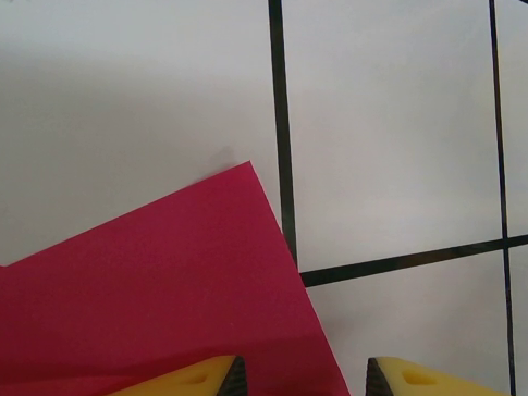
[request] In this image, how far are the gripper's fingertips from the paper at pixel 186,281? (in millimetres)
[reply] Looks like 33 mm.
